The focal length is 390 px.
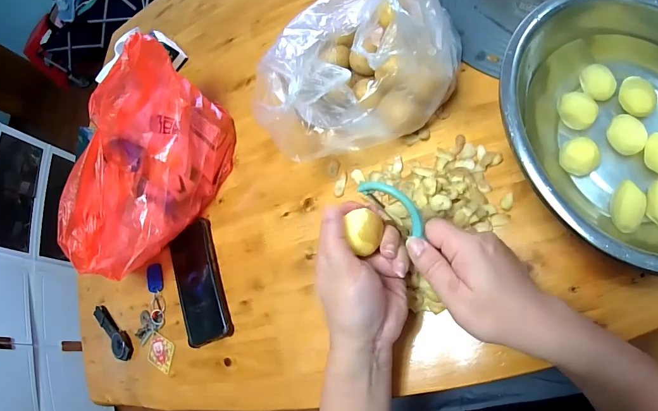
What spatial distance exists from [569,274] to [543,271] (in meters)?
0.029

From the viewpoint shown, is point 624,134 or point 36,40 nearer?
point 624,134

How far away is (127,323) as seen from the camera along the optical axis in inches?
22.56

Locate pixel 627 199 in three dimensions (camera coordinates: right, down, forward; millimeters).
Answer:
(279, -13, 289)

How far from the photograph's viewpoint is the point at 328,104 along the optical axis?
445 millimetres

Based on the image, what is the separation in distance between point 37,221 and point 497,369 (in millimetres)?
2122

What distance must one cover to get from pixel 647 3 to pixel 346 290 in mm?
429

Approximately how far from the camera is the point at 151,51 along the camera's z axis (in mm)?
453

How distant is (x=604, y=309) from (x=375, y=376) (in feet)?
0.796

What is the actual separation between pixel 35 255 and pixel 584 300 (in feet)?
6.821

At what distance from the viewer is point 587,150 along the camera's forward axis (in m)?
0.322

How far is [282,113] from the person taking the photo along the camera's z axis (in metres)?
0.363

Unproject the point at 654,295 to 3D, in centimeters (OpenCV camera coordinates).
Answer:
(33.2, 8.7, 28.9)

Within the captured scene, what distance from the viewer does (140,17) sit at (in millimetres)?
887

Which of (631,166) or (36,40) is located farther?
(36,40)

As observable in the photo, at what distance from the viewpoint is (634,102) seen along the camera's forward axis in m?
0.306

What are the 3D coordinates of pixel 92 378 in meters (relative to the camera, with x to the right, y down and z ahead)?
(-0.468, 0.311, 0.593)

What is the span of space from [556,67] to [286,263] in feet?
1.305

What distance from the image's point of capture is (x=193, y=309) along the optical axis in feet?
1.648

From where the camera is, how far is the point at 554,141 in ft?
1.180
